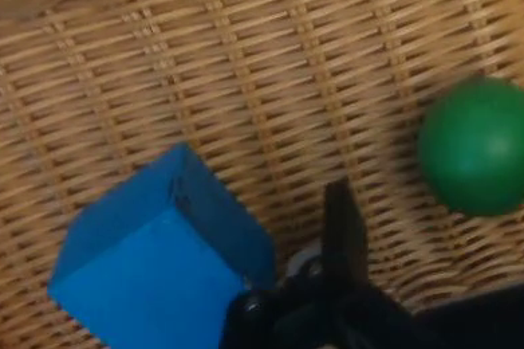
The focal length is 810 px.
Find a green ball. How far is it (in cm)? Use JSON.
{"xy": [485, 144], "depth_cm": 25.3}
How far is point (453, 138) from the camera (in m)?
0.256
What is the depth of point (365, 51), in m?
0.275
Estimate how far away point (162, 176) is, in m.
0.261
